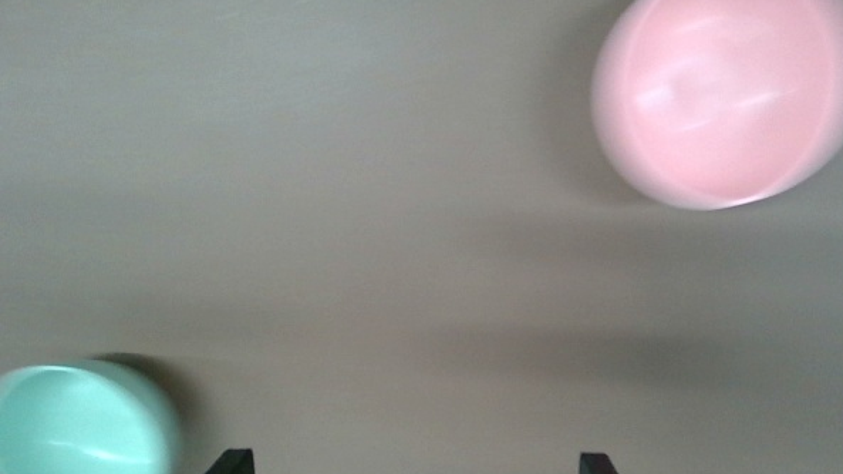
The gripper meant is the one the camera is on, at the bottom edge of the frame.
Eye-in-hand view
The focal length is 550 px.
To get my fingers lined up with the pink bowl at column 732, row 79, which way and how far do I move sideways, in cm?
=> To line the gripper up with the pink bowl, it needs to move 18.7 centimetres right.
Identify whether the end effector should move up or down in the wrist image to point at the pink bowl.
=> Aiming the end effector at the pink bowl requires, in the camera image, a move up.
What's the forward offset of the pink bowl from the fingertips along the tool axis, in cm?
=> In the pointing direction, the distance still to close between the jaws and the pink bowl is 20.1 centimetres.
